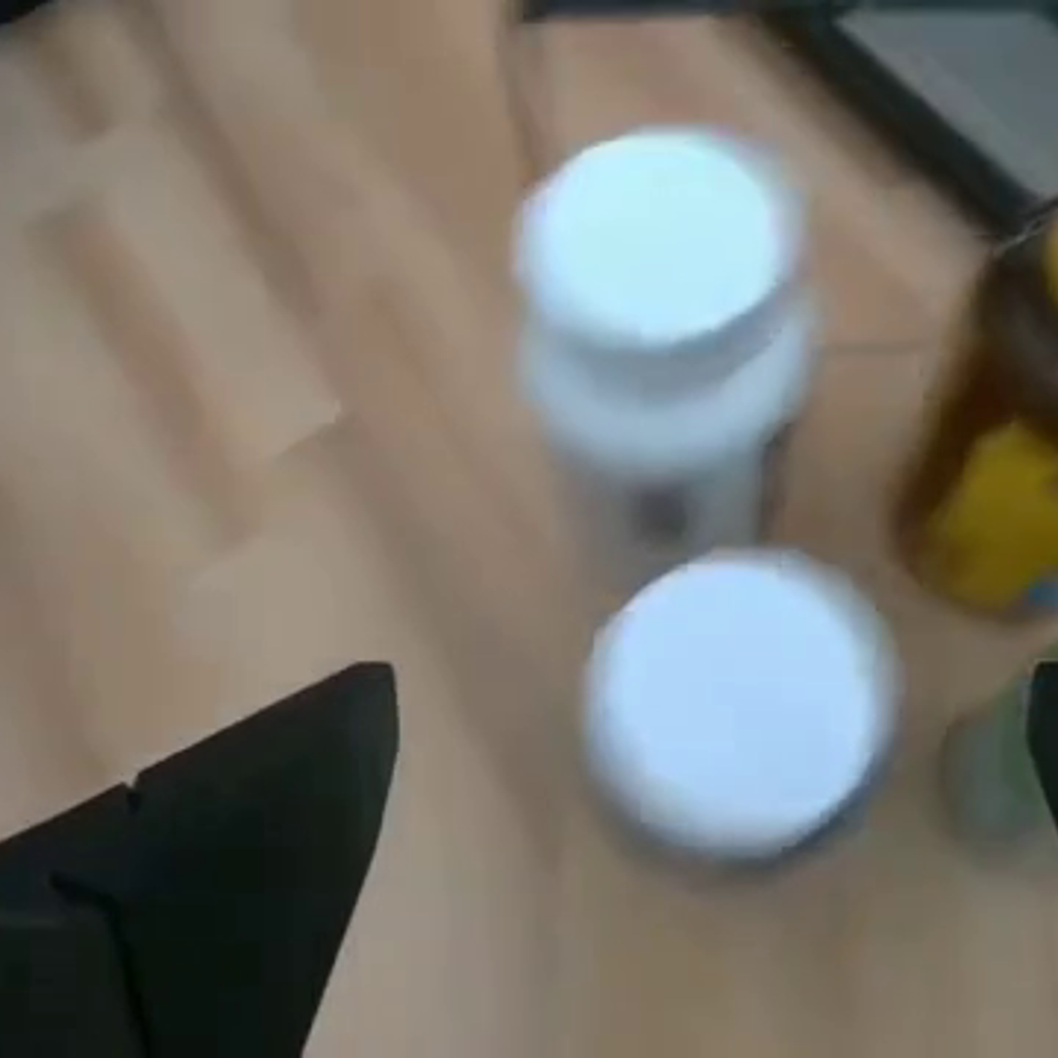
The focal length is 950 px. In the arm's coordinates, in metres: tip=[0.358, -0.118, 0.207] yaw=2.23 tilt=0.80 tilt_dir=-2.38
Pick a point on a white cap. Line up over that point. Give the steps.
White cap: at (742, 665)
Where the gripper would land: (731, 777)
Error right in the picture: about 0.003 m
Error up in the picture: about 0.018 m
Picture right, in the arm's axes = (cos(yaw), sin(yaw)) = (cos(2.23), sin(2.23)) = (-0.612, 0.790)
Picture up, in the arm's axes = (-sin(yaw), cos(yaw)) = (-0.790, -0.612)
Move = error right * picture right + error up * picture up = 0.003 * (-0.612, 0.790) + 0.018 * (-0.790, -0.612) = (-0.016, -0.009) m
Target = tip + move = (0.358, -0.118) + (-0.016, -0.009) = (0.342, -0.127) m
Length of the move = sqrt((-0.016)^2 + (-0.009)^2) = 0.018 m
Lined up before the move (within 0.02 m)? 0.018 < 0.02, so yes
